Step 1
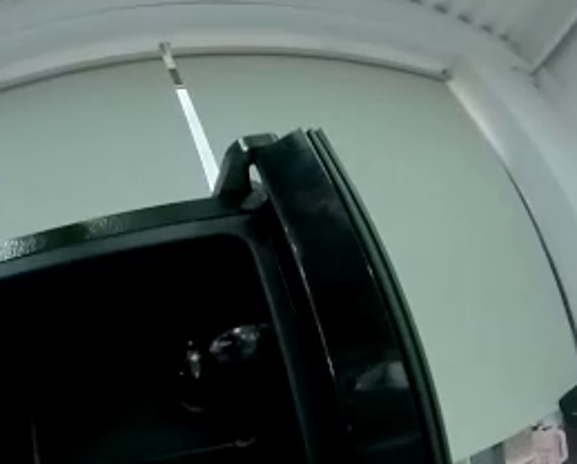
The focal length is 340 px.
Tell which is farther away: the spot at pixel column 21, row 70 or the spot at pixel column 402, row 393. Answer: The spot at pixel column 21, row 70
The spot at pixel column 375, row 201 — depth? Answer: Roughly 1.43 metres
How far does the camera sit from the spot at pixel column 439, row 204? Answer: Roughly 1.59 metres
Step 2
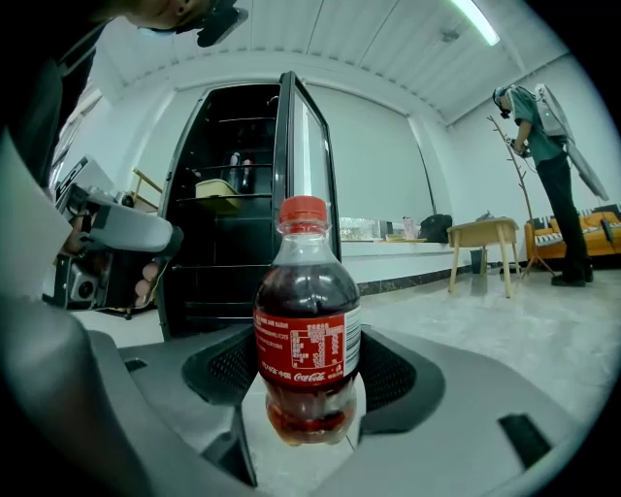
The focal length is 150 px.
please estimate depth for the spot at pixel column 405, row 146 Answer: Roughly 1.54 metres
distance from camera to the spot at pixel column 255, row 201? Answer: Roughly 0.63 metres
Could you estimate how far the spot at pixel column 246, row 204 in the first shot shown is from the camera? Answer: Roughly 0.26 metres
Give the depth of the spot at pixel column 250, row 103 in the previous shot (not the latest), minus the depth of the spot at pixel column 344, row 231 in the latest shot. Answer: 0.28 metres
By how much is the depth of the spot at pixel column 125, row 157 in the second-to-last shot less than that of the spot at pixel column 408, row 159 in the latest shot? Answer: 0.34 metres
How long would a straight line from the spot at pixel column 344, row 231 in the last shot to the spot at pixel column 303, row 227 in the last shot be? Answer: Roughly 1.23 metres
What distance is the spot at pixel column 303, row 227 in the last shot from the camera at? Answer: Roughly 0.07 metres
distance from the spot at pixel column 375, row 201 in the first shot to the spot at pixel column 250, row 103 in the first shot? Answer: Roughly 0.64 metres
